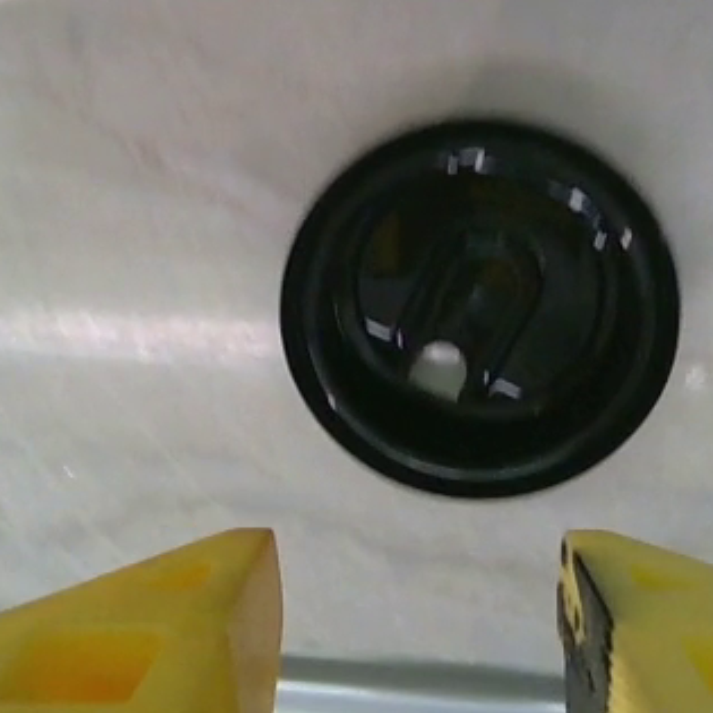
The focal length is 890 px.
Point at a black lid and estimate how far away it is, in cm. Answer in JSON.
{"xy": [483, 306], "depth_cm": 21.7}
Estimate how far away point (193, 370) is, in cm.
23.6
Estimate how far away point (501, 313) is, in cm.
21.7
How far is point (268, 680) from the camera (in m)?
0.087
